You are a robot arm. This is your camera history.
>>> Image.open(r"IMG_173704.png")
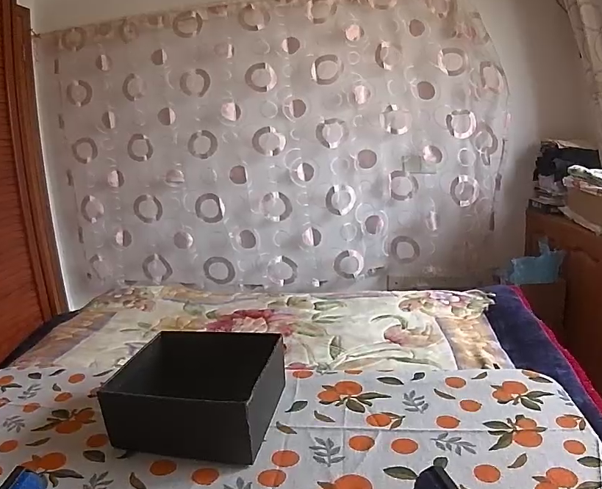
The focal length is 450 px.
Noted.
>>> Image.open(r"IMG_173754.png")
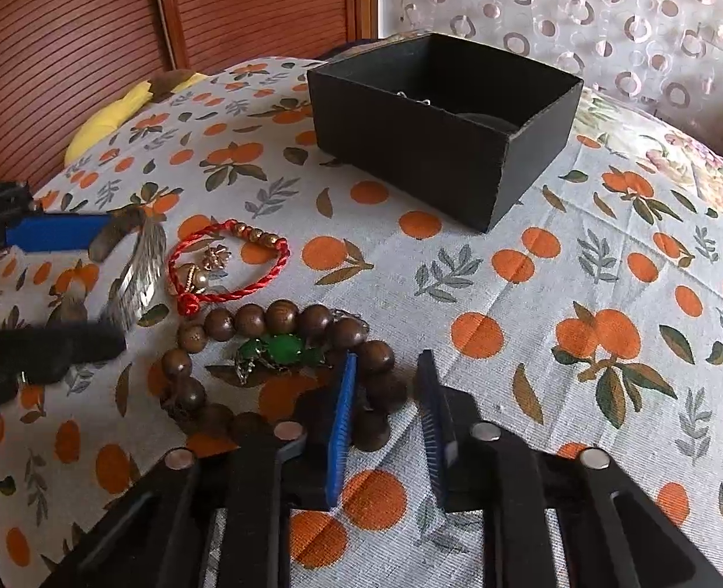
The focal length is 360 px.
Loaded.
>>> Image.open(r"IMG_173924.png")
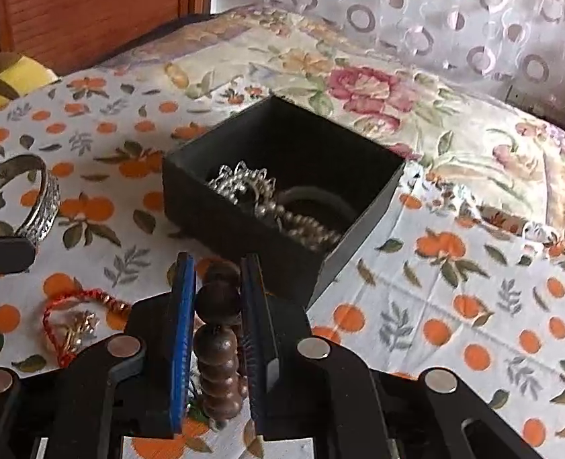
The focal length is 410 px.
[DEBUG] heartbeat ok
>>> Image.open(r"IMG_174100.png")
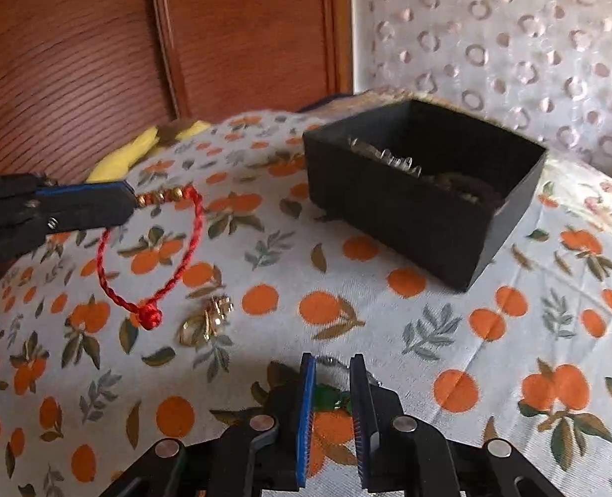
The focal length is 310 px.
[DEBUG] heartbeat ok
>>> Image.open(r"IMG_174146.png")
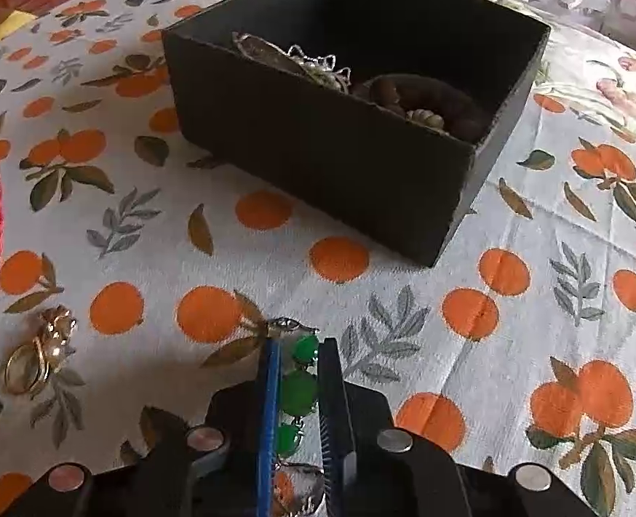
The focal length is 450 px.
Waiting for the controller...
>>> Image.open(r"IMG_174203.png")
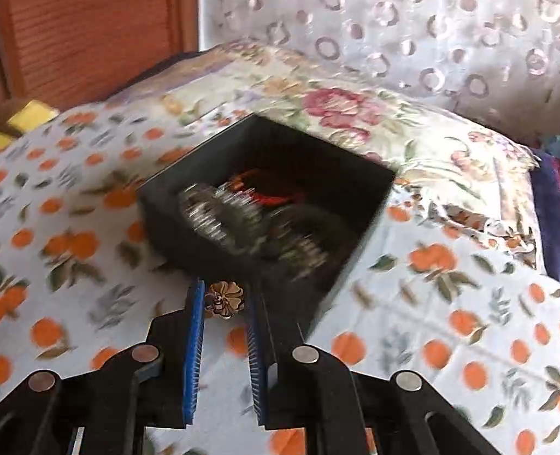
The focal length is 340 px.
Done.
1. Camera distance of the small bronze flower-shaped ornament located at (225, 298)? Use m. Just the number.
0.13
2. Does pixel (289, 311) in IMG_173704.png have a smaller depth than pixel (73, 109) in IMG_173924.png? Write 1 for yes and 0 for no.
0
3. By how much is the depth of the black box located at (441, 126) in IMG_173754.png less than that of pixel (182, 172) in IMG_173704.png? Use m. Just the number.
2.07
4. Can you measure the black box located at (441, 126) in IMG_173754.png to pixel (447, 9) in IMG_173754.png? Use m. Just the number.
2.15
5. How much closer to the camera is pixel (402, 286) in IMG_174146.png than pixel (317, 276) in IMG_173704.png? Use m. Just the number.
2.15
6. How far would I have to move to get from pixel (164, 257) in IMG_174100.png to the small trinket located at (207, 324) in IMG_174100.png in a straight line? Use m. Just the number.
0.08
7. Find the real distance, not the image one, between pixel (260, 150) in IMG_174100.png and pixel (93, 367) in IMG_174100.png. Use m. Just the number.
0.25
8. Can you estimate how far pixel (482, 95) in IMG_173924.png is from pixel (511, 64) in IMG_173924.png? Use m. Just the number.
0.78
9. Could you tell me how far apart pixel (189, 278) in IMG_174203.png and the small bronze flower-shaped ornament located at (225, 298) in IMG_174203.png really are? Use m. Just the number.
0.10
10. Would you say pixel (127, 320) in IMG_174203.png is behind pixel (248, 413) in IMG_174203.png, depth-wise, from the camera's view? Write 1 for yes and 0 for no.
1
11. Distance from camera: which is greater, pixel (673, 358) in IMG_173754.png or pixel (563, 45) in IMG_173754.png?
pixel (563, 45) in IMG_173754.png
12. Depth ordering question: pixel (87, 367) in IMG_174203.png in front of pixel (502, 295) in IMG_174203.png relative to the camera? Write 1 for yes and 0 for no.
1
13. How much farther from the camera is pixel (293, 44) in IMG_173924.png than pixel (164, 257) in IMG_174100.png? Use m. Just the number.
1.03
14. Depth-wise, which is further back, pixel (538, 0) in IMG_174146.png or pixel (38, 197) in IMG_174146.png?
pixel (538, 0) in IMG_174146.png
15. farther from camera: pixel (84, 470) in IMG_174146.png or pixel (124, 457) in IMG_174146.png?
pixel (124, 457) in IMG_174146.png
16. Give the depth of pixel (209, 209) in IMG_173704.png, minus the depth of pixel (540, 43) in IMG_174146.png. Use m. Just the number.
2.08
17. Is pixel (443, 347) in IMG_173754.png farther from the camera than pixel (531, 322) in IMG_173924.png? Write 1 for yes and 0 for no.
0
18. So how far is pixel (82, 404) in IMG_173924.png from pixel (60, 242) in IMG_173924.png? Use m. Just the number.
0.24
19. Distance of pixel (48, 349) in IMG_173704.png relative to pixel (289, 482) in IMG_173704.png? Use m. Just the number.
0.99
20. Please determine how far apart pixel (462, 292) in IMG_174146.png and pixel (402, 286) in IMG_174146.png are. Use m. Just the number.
0.02
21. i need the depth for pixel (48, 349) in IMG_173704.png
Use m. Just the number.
1.03
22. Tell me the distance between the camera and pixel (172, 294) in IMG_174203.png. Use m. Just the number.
0.20
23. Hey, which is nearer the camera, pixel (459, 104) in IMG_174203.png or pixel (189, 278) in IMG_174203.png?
pixel (189, 278) in IMG_174203.png
